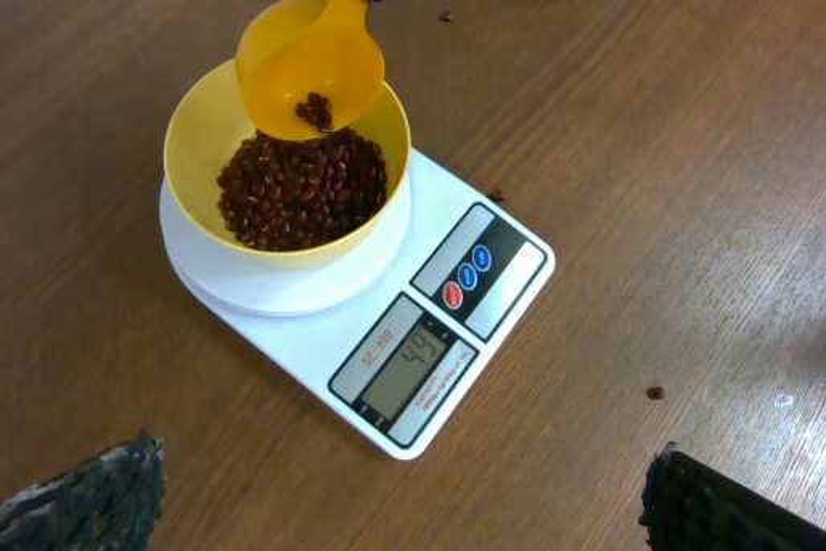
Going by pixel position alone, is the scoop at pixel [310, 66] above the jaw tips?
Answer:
Yes.
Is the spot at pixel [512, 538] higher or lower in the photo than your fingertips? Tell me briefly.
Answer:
The spot at pixel [512, 538] is lower in the photo.
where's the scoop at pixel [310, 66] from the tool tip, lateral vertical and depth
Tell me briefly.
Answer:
Looks like 4.2 cm to the left, 6.0 cm up and 16.8 cm forward.
